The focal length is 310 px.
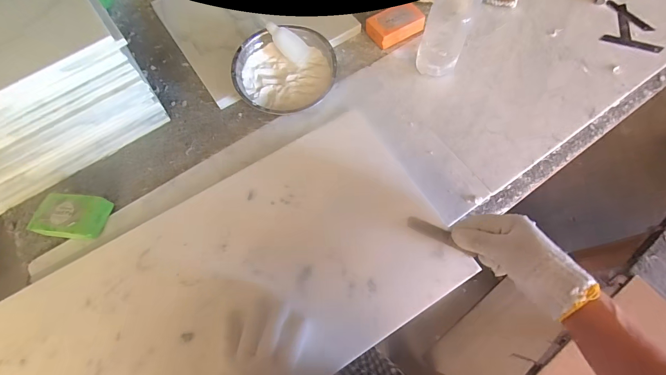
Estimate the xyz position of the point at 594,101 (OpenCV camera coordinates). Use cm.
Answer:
(42.7, -13.9, 51.1)

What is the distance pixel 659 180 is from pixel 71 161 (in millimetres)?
1821

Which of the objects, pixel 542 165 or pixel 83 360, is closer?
pixel 83 360

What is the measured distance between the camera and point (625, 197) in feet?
4.106

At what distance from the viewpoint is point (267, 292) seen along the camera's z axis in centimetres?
40.3

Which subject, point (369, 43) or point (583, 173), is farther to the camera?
point (583, 173)

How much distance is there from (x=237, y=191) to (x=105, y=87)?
0.757ft

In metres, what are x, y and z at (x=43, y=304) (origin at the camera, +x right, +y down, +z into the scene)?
(-0.379, 0.153, 0.410)

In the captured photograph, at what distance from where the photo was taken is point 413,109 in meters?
0.516

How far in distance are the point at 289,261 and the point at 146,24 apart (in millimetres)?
562

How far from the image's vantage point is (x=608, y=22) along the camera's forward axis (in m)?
0.567

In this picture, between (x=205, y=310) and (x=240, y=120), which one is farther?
(x=240, y=120)

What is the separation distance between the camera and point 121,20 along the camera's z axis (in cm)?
62.9

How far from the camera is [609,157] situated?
1.313 meters

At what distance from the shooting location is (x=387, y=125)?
1.655ft

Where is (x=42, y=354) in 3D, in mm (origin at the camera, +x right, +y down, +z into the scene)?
(-360, 207, 389)

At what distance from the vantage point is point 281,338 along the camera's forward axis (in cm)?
37.0

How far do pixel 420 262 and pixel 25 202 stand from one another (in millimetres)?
604

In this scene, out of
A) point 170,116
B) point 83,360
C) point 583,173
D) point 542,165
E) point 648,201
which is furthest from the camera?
point 583,173

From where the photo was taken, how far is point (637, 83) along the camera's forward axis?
52.4 cm

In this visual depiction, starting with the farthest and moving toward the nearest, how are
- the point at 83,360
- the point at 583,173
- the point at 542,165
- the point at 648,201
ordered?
the point at 583,173, the point at 648,201, the point at 542,165, the point at 83,360

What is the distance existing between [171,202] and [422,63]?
0.461m

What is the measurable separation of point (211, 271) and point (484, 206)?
0.396 metres
